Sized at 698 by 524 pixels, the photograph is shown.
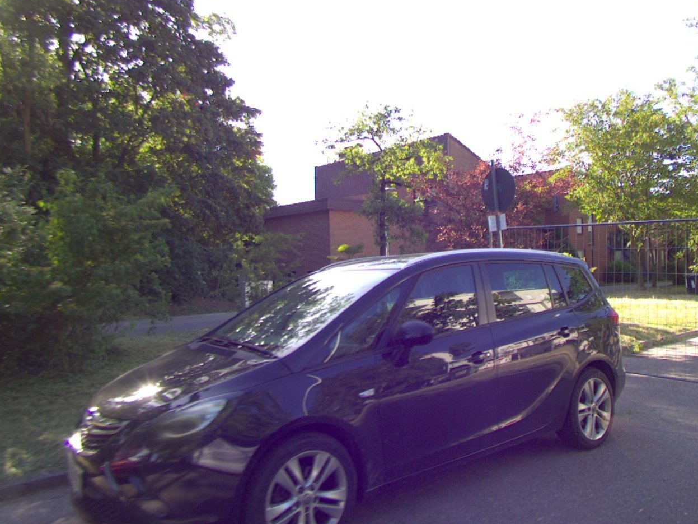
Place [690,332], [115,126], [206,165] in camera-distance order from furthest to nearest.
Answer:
[206,165]
[115,126]
[690,332]

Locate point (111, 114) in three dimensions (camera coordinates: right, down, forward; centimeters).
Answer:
(-698, -419, 1695)

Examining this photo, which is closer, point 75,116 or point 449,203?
point 449,203

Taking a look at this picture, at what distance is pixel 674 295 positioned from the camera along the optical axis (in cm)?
2104

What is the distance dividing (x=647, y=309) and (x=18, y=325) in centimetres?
1531

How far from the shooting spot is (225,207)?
21.7 metres

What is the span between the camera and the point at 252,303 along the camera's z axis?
4.58 m

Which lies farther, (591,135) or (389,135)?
(591,135)

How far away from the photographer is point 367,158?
14438 millimetres

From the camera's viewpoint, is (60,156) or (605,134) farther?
(605,134)

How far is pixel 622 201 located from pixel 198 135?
20.4 meters

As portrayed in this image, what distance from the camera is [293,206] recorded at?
29.9 m

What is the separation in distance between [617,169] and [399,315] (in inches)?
913

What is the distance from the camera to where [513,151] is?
36.8 ft

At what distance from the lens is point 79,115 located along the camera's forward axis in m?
17.2

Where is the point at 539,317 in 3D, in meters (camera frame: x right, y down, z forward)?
(1.50, 0.42, 4.27)

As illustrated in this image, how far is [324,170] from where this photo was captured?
39.9 metres

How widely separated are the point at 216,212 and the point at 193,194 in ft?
7.67

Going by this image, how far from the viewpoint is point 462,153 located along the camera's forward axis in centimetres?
3141

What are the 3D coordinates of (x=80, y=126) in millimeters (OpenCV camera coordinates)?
(-8838, -4318, 19048)

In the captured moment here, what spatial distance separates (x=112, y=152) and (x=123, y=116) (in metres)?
3.73

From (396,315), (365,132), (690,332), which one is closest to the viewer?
(396,315)

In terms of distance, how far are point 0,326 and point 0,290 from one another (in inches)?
25.8
